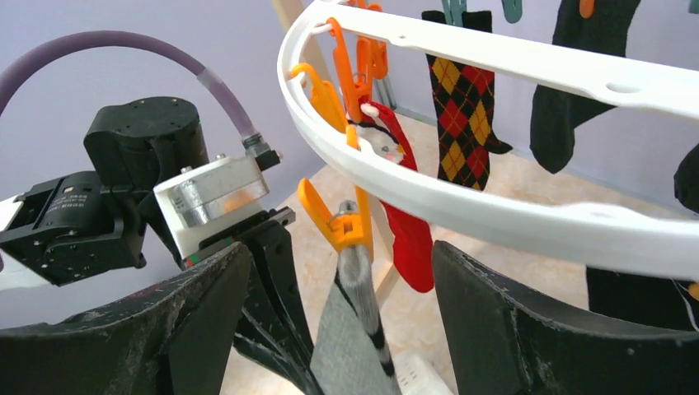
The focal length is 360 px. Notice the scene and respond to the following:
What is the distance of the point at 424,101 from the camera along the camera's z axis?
847 mm

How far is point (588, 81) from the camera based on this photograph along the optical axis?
0.13m

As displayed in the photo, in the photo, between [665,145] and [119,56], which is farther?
[119,56]

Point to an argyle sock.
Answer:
(462, 91)

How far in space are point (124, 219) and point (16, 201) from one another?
0.10m

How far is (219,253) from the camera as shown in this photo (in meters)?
0.12

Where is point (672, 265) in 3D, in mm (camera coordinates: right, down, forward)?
(95, 19, 104)

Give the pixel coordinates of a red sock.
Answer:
[407, 239]

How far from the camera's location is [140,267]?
0.28 m

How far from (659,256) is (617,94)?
2.23 inches

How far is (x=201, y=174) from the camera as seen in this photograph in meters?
0.18

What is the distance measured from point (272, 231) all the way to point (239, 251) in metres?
0.10

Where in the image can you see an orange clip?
(334, 217)

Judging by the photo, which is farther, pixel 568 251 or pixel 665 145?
pixel 665 145

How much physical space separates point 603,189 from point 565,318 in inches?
25.49

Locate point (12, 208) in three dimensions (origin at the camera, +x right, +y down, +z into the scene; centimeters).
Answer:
(-25.7, 0.7, 26.9)

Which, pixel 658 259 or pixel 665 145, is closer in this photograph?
pixel 658 259

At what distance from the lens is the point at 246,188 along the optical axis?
19.2 cm

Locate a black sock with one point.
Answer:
(554, 123)

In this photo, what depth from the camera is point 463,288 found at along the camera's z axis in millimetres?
110

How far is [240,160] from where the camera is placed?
0.627ft
